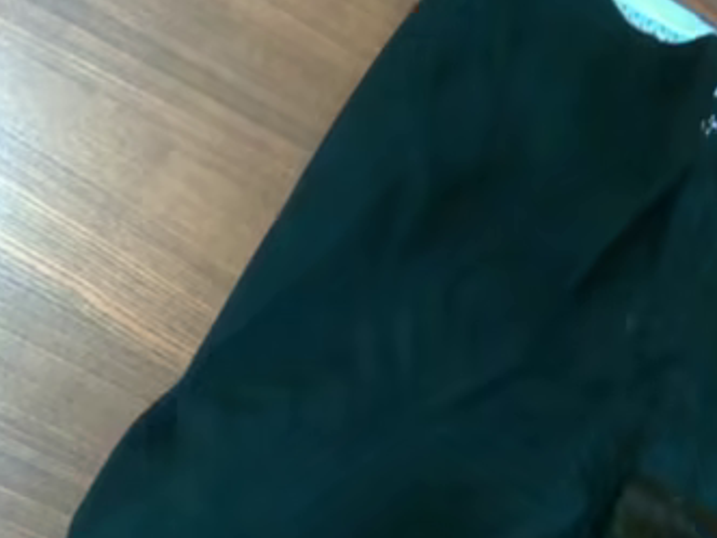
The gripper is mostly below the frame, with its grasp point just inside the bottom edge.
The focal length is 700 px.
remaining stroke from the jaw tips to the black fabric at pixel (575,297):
29.1 cm.
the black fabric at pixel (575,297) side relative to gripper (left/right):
Right.
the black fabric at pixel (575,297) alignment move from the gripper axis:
Right 17.2 cm, then down 12.6 cm.
